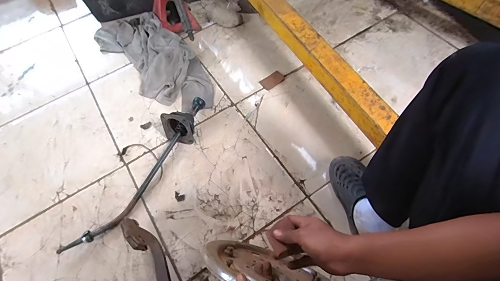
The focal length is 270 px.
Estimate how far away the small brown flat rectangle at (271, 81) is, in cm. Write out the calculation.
Edges: (262, 87), (282, 74)
Real size ≈ 8.7 cm
Size in the image = √((282 − 262)² + (87 − 74)²) = 24 px
Distance = focal length × real size ÷ size in the image = 270 × 8.7 ÷ 24 = 97.9 cm
